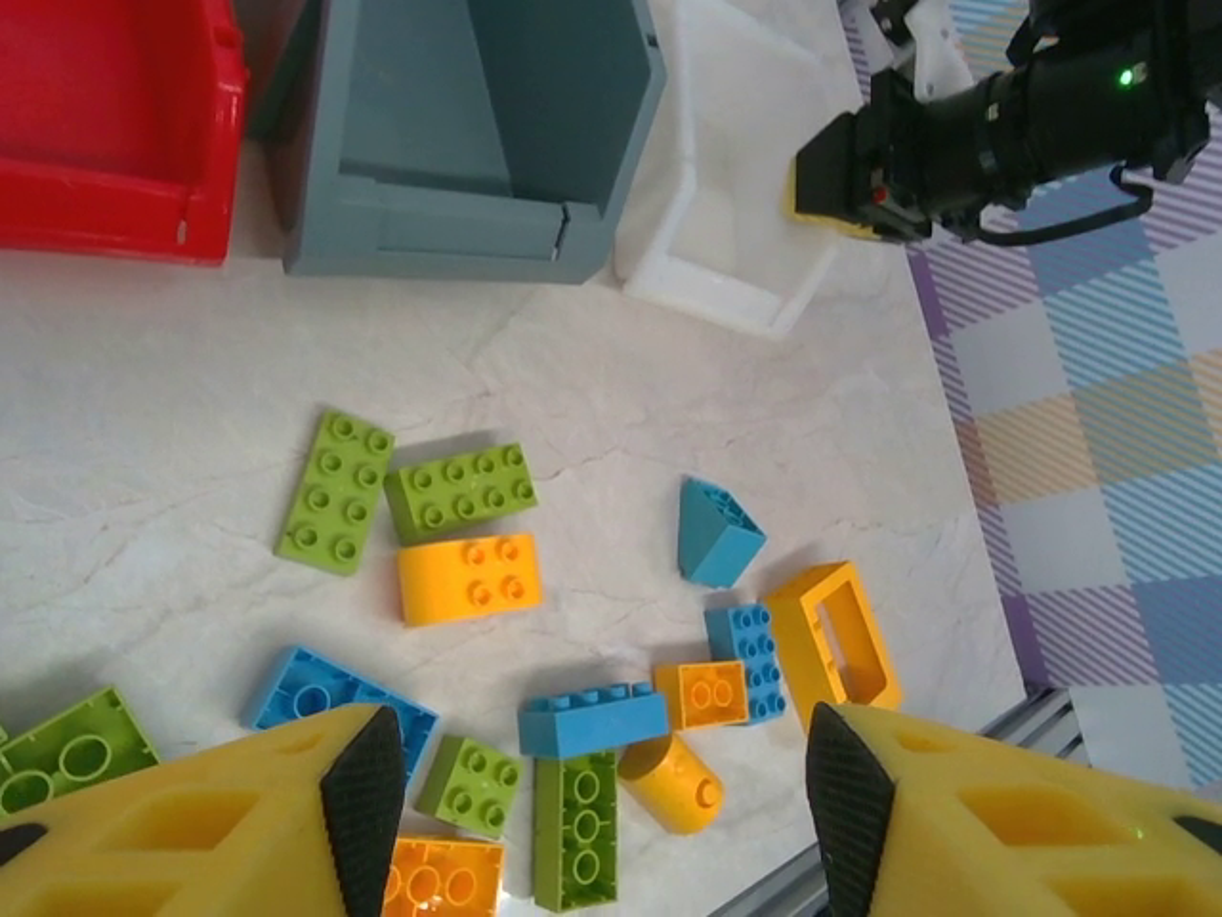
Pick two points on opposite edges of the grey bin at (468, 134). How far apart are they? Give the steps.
Actual size ≈ 15.7 cm
Edge pixels: (281, 141), (644, 141)
Apparent size = 644 - 281 = 363 px
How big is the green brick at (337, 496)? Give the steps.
Actual size ≈ 6.3 cm
Edge pixels: (314, 565), (362, 422)
Apparent size = sqrt((362 - 314)^2 + (565 - 422)^2) = 151 px
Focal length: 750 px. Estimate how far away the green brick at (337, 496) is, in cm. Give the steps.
Depth = focal length * actual size / apparent size = 750 * 6.3 / 151 = 31.3 cm
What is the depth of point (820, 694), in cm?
44.2
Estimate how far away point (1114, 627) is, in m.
0.657
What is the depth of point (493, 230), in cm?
33.0
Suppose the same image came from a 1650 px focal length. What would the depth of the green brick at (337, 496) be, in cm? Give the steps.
Depth = focal length * actual size / apparent size = 1650 * 6.3 / 151 = 68.8 cm
